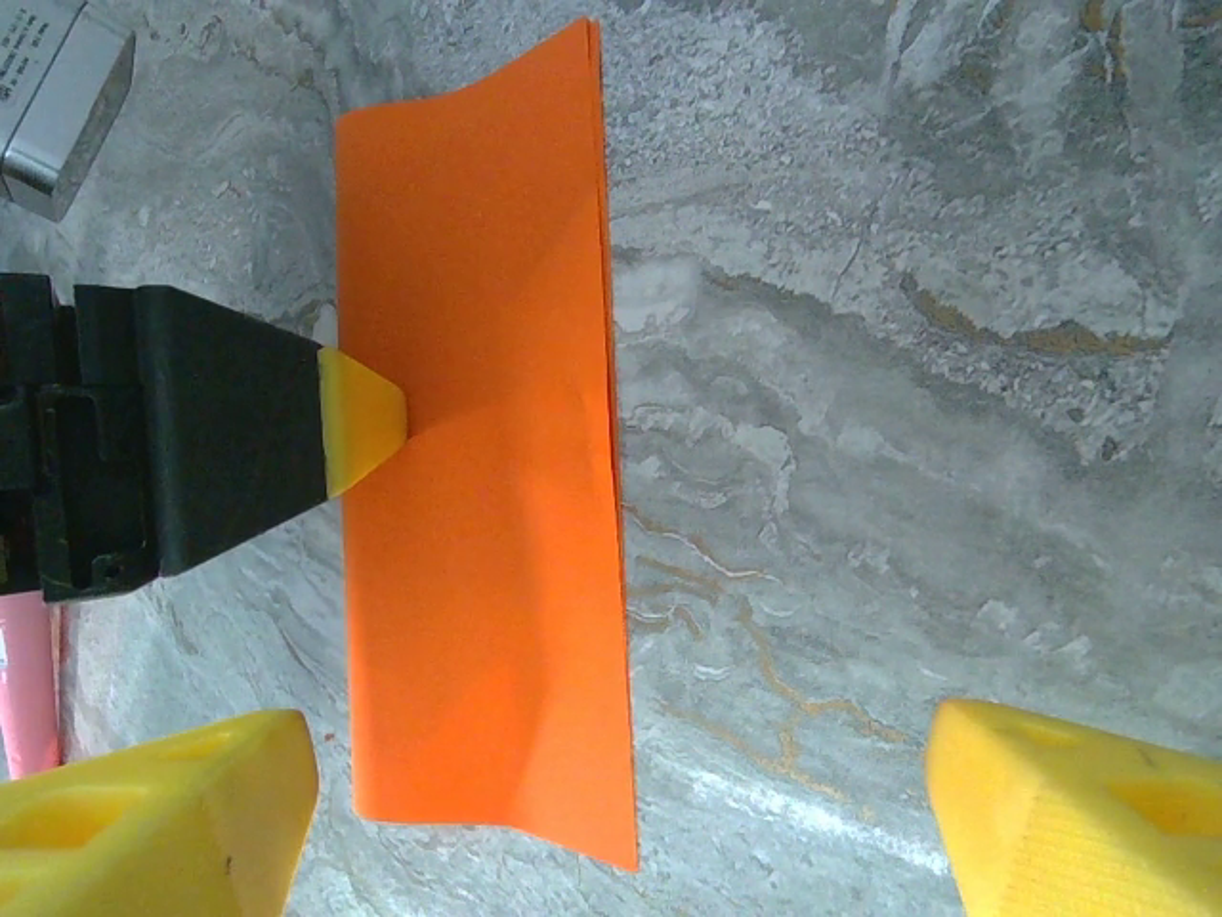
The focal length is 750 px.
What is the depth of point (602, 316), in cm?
17.3
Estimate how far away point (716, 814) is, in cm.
15.4
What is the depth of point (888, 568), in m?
0.132
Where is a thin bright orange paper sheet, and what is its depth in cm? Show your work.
Location: (485, 535)
Opposite edges: (461, 92), (496, 823)
Size in the image = √((496 - 461)² + (823 - 92)²) = 732 px
True size ≈ 19.8 cm
Distance from the camera = focal length × true size / size in the image = 750 × 19.8 / 732 = 20.3 cm
